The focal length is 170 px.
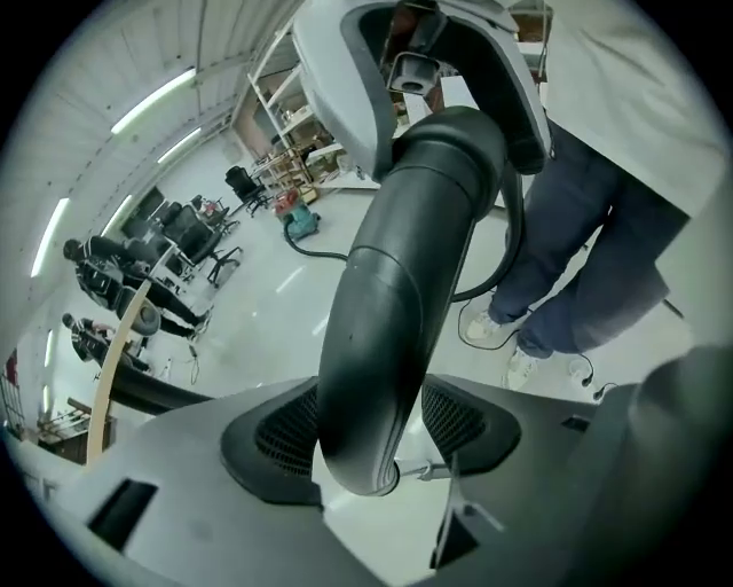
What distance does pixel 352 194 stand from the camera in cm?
194.1

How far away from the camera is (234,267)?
1.89m

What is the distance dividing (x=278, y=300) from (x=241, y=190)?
347.6 cm

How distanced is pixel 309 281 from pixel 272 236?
130.7 cm

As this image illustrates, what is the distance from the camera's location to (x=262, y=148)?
3.35m

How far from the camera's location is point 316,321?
96.0 cm

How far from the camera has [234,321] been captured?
1.22 m

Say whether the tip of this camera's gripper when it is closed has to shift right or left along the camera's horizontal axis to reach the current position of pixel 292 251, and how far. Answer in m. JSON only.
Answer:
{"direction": "left", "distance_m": 0.753}

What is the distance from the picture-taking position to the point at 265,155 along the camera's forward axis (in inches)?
137.75

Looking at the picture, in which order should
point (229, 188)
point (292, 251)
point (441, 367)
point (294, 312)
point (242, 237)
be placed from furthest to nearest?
point (229, 188) > point (242, 237) > point (292, 251) > point (294, 312) > point (441, 367)

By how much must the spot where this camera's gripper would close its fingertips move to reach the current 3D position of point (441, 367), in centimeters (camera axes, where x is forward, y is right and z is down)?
(51.0, 26.5, 23.7)

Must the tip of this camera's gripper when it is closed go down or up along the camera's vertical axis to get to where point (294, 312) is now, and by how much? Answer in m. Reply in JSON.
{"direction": "down", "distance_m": 0.072}

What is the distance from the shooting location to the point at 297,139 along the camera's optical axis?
2.32 meters

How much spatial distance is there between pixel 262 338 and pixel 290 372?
365 mm

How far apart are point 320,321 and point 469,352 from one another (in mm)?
756

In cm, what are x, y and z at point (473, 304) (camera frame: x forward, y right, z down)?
(70.3, 45.0, 5.1)

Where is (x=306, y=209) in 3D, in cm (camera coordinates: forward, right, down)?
(148.5, -60.9, -78.5)

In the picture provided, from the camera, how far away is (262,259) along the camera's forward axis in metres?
1.68

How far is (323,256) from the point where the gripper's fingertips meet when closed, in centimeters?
131.5

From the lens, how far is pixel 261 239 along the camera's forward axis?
2078mm

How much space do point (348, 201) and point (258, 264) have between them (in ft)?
4.00

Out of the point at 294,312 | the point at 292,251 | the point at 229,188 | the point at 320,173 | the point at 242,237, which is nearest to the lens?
the point at 294,312

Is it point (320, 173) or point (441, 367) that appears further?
point (320, 173)

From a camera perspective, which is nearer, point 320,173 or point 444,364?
point 444,364

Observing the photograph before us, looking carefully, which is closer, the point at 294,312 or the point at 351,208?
the point at 294,312

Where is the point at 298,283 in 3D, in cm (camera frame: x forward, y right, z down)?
(121.9, -53.5, -6.7)

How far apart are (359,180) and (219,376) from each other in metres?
2.13
